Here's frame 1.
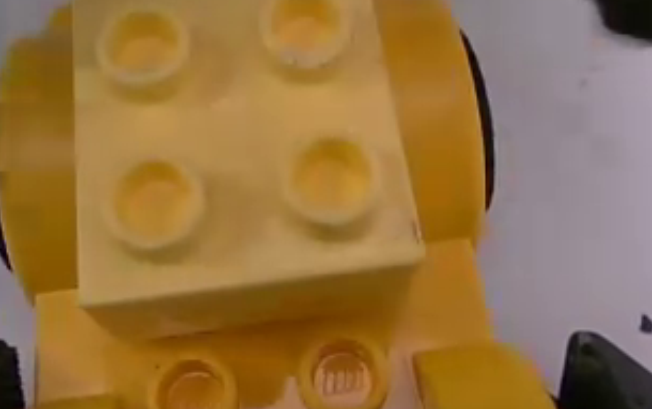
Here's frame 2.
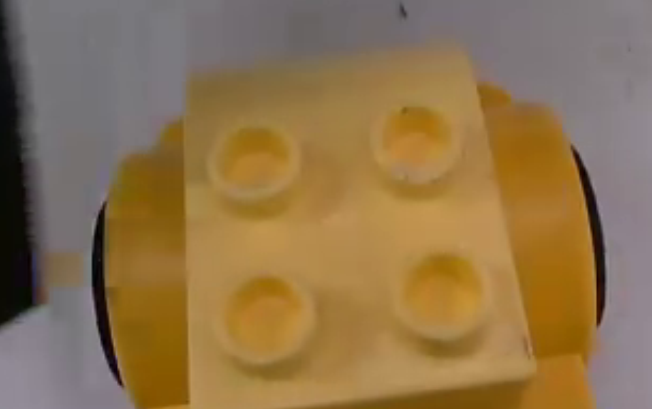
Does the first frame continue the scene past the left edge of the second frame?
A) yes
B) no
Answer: B)
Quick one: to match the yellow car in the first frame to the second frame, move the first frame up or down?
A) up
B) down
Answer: B)
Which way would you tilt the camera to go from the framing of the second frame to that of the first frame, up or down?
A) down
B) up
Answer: A)
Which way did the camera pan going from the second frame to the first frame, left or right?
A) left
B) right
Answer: B)
